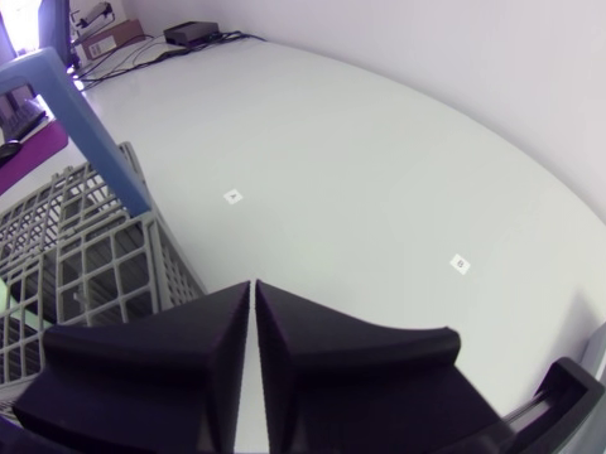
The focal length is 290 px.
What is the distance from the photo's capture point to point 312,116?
15.07 inches

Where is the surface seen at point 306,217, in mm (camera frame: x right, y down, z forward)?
(3, -9, 271)

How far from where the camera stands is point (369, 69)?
1.640ft

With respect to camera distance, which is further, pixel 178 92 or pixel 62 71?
pixel 178 92

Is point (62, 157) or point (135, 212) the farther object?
point (62, 157)

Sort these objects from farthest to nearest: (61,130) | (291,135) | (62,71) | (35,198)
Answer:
(61,130), (291,135), (35,198), (62,71)

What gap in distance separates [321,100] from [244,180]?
204 mm

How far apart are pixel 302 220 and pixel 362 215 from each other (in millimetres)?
58

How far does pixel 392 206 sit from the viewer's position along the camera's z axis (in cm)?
27.6

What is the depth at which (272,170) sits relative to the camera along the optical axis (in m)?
0.314

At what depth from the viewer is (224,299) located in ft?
0.255

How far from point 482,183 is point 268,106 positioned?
322mm

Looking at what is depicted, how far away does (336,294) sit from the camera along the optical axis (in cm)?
22.3

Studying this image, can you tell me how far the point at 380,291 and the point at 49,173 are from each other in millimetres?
538

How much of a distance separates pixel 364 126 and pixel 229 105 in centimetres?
21.8

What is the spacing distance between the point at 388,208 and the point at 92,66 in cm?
129.4

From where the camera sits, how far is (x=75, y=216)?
0.119 metres

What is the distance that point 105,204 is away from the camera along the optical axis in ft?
0.398

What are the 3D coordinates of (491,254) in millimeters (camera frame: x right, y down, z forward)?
(186, 28, 236)

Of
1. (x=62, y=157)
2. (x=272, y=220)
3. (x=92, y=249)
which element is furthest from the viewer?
(x=62, y=157)

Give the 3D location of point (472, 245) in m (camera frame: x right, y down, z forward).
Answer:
(0.165, 0.019, 0.243)

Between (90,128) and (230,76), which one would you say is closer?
(90,128)

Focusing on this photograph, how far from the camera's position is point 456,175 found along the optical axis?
0.301 meters
